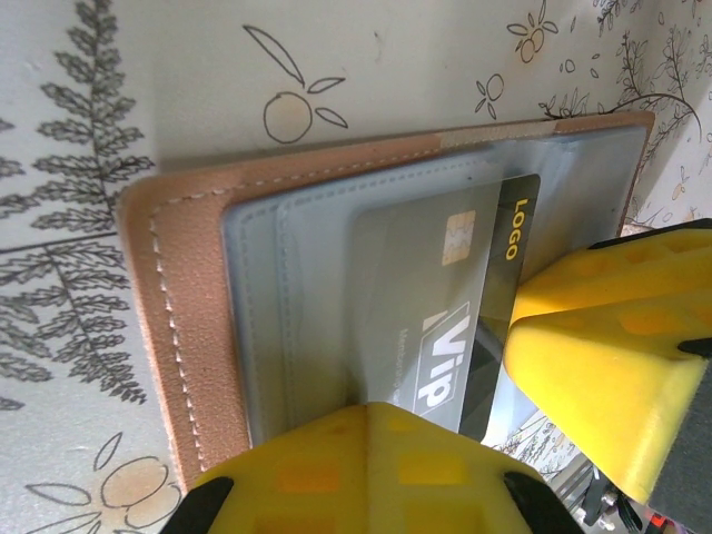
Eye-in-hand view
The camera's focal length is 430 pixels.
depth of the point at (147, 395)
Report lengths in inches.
Roughly 2.8 in from the viewpoint.
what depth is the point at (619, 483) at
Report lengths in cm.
The point at (619, 483) sits about 8.8 cm away.
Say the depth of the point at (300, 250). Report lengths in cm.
Roughly 6.9 cm.
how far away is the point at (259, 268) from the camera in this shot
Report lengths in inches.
2.6 in.
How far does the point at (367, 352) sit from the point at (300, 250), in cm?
That's roughly 2.9 cm.
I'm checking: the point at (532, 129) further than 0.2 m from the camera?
no
